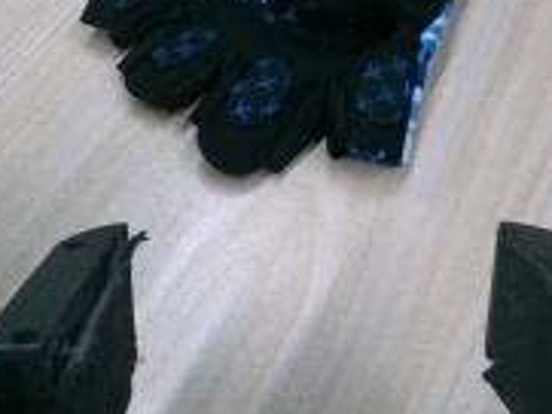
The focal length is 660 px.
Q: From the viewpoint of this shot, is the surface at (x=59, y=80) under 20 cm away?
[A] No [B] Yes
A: [B] Yes
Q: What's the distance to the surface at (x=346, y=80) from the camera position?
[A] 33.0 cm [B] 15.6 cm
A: [B] 15.6 cm
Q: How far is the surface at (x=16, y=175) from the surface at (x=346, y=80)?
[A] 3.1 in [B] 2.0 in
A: [A] 3.1 in
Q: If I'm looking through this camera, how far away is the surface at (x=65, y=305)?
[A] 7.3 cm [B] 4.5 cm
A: [A] 7.3 cm
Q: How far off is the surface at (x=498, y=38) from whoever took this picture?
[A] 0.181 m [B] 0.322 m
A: [A] 0.181 m
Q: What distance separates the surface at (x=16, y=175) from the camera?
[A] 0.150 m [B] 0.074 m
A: [A] 0.150 m
